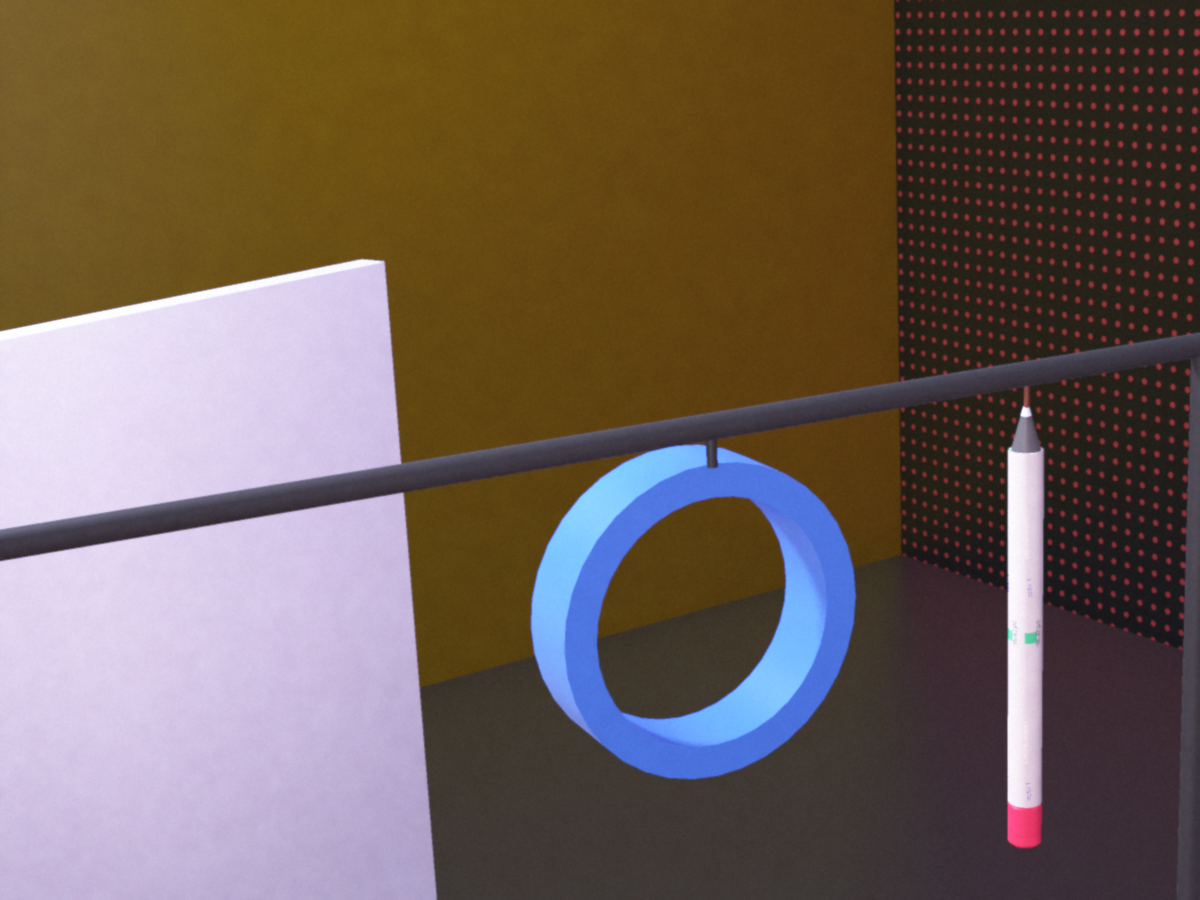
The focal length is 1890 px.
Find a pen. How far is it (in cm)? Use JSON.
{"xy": [1025, 634], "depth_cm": 59.6}
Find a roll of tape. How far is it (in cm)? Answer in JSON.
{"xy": [785, 664], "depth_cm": 57.9}
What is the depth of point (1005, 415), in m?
4.23
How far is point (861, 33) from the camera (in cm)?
425.4
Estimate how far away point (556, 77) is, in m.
3.84
